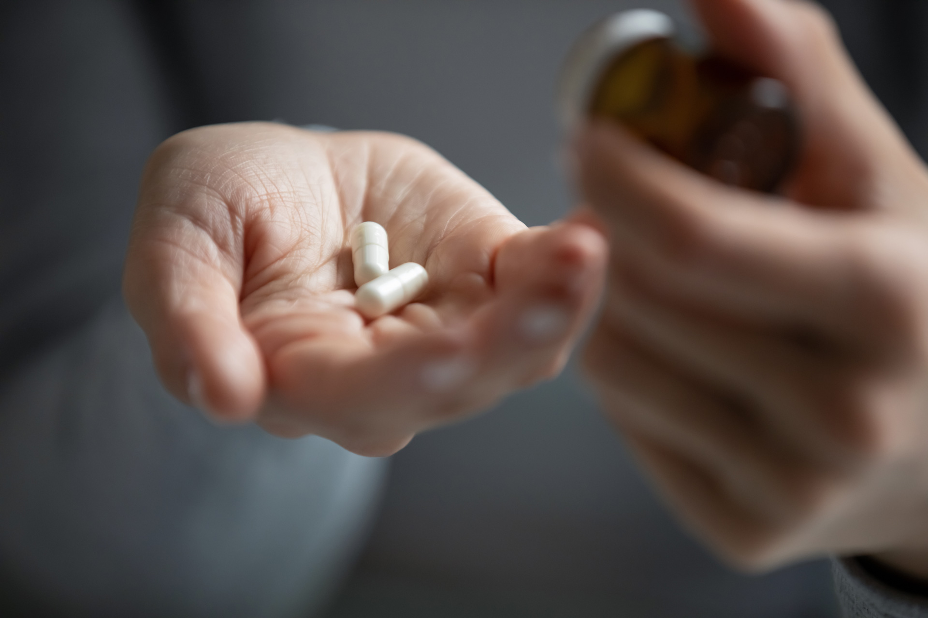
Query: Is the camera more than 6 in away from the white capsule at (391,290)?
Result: Yes.
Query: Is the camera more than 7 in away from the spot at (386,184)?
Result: Yes.
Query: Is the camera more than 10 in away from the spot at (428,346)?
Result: No.
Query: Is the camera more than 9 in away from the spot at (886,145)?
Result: No.
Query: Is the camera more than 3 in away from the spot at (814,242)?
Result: Yes.
